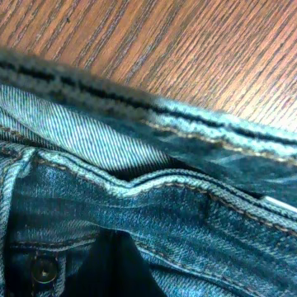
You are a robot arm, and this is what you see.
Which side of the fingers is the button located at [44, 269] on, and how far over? 2.6 cm to the left, roughly.
